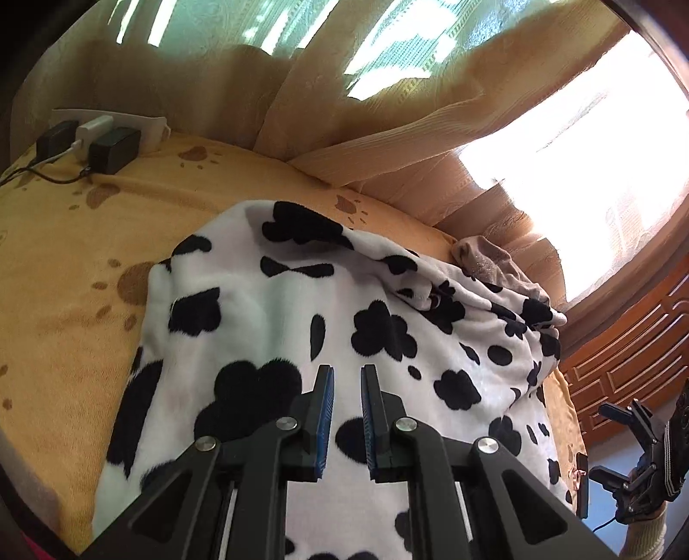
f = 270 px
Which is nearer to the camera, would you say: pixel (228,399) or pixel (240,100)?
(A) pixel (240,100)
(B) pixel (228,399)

B

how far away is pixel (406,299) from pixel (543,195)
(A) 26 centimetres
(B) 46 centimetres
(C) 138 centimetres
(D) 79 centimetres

B

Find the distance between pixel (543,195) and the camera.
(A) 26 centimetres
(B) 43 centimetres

B

